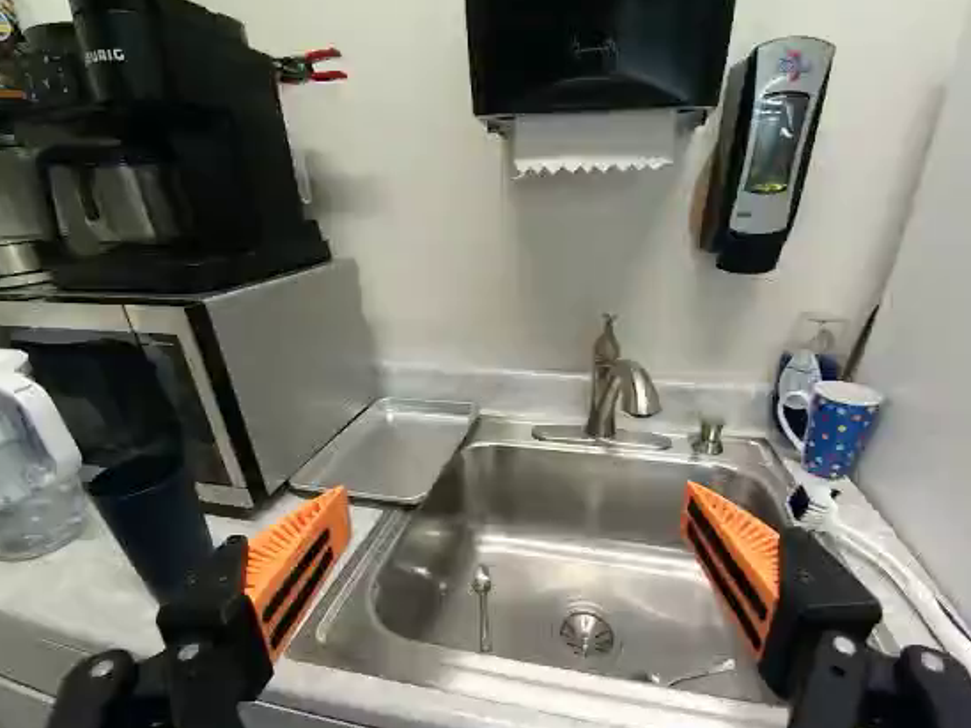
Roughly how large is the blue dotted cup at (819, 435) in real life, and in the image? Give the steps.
Real size ~ 14.8 cm
Edges: (809, 471), (836, 381)
Apparent size = sqrt((836 - 809)**2 + (471 - 381)**2) = 94 px
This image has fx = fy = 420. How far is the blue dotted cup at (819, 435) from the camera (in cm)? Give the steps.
Depth = focal length * real size / apparent size = 420 * 14.8 / 94 = 66.1 cm
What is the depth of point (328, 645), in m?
0.447
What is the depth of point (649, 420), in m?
0.839
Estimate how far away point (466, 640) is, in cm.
65.6
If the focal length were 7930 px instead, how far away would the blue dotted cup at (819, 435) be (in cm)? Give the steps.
Depth = focal length * real size / apparent size = 7930 * 14.8 / 94 = 1248.6 cm
